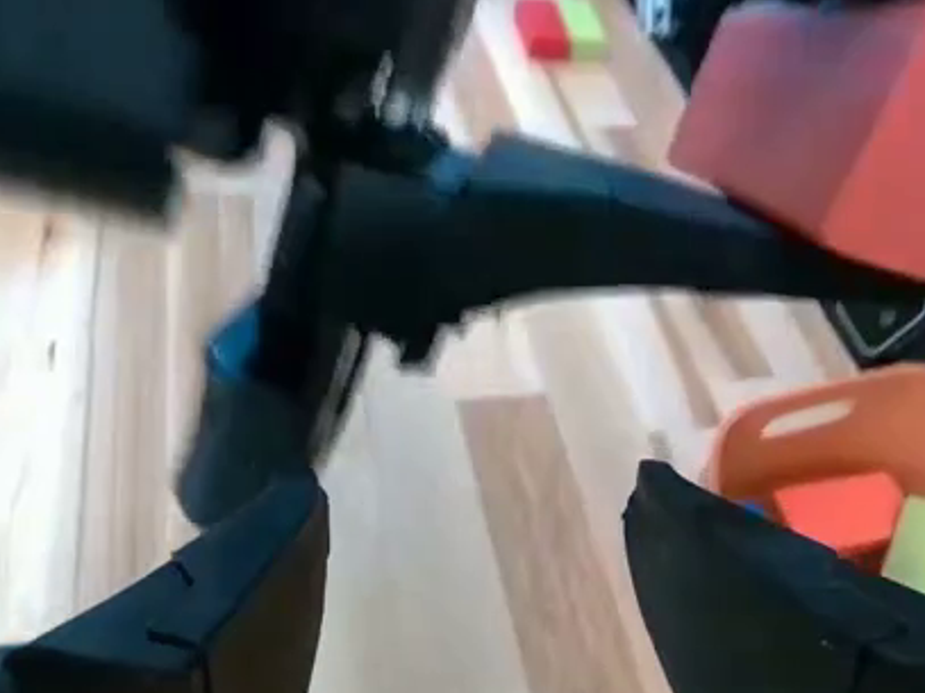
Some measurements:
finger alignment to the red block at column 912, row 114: 4.9 cm to the right, 5.5 cm up.
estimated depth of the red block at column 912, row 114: 8.5 cm.
